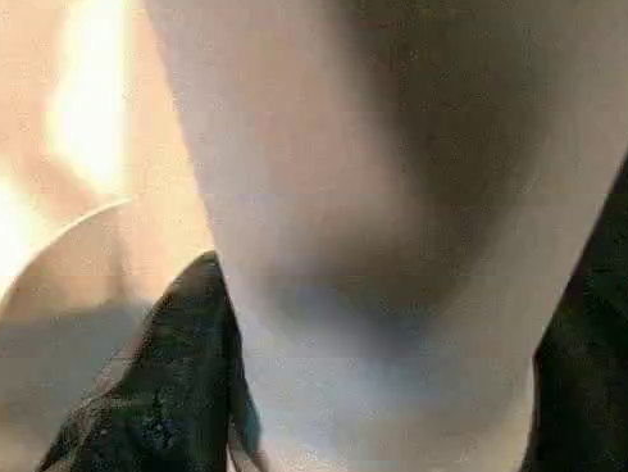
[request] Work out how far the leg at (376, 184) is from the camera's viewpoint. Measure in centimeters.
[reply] roughly 4.9cm
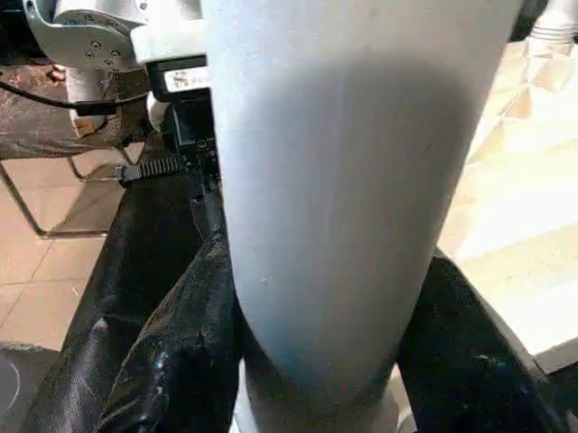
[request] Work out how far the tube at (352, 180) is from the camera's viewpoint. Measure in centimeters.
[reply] roughly 4.8cm
